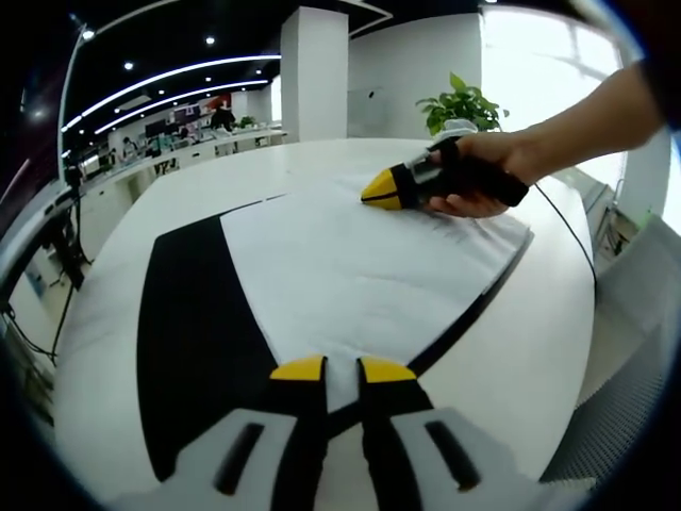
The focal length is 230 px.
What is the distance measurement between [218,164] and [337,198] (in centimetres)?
60.4

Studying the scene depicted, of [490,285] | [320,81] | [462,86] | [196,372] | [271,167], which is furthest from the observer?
[320,81]

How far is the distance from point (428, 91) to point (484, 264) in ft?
9.785

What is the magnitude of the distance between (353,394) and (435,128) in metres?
0.989

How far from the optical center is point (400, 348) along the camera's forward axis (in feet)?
0.414

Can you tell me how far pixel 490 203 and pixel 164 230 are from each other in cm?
45.2

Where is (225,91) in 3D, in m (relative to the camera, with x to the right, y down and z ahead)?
(-3.465, -4.843, 4.575)

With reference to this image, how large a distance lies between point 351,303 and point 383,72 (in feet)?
11.818

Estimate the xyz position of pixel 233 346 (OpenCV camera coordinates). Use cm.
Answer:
(-7.3, 6.1, 12.8)

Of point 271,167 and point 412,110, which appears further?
point 412,110

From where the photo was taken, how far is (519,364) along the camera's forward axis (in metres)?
0.107

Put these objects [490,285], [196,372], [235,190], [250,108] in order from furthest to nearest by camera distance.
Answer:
[250,108] > [235,190] > [490,285] > [196,372]

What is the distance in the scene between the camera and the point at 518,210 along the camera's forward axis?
34.4 cm

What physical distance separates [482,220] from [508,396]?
23.2cm

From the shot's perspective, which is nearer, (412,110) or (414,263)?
(414,263)

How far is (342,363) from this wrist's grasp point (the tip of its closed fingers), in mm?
7

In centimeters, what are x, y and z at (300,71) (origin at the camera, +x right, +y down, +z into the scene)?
(-50.9, -222.0, 199.8)

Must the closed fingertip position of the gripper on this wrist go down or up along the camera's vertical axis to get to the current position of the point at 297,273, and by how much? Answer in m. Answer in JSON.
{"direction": "up", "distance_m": 0.044}

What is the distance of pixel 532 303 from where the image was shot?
0.494ft

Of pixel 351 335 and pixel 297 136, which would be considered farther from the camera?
pixel 297 136

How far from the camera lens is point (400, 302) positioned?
0.156m

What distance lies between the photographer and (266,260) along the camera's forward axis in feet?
0.665

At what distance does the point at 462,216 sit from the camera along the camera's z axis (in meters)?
0.239

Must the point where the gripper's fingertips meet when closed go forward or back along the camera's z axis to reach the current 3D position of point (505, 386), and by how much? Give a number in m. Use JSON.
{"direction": "back", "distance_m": 0.019}

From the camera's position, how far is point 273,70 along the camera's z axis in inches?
178.35

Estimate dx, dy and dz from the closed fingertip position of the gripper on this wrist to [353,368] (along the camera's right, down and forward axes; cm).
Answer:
(0.3, 0.6, 0.0)

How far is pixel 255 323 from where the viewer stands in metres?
0.145
